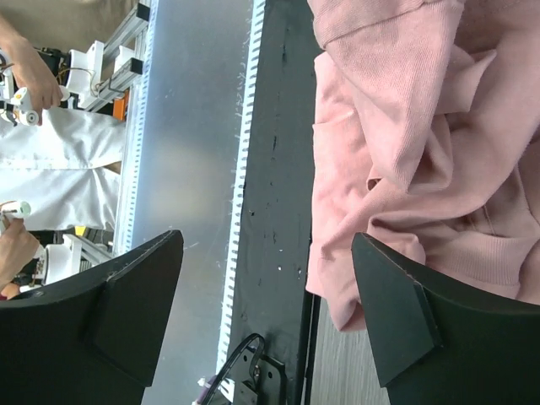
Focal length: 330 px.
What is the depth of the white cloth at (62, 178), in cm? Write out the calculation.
Actual size ≈ 36.9 cm
Edges: (62, 109), (62, 229)
Apparent size = 229 - 109 = 120 px
Distance from the camera = focal length * actual size / apparent size = 330 * 36.9 / 120 = 101.5 cm
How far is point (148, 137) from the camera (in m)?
0.63
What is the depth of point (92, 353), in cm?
7.6
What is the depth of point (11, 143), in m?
0.91
